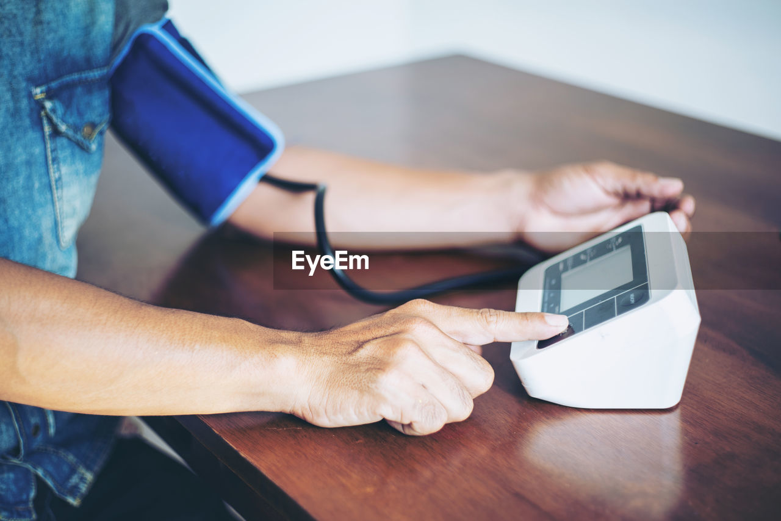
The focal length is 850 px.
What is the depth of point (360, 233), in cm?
66.9
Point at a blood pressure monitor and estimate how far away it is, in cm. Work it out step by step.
Pixel: (613, 319)
Endpoints: (557, 402), (674, 226)
Span in pixels = sqrt((674 - 557)^2 + (402 - 226)^2) = 211 px
Real span: about 12.1 cm
Distance from the camera = focal length * real span / span in pixels = 850 * 12.1 / 211 = 48.7 cm
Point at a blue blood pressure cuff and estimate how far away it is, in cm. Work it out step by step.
Pixel: (189, 123)
Endpoints: (128, 44), (245, 197)
Span in pixels = sqrt((245 - 128)^2 + (197 - 44)^2) = 193 px
Real span: about 14.7 cm
Distance from the camera = focal length * real span / span in pixels = 850 * 14.7 / 193 = 64.7 cm
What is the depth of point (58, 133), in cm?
57.9
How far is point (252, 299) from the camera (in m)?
0.594
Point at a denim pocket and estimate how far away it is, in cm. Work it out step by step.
Pixel: (74, 144)
Endpoints: (68, 247), (79, 72)
Span in pixels = sqrt((79 - 68)^2 + (247 - 72)^2) = 175 px
Real span: about 12.3 cm
Distance from the camera = focal length * real span / span in pixels = 850 * 12.3 / 175 = 59.7 cm
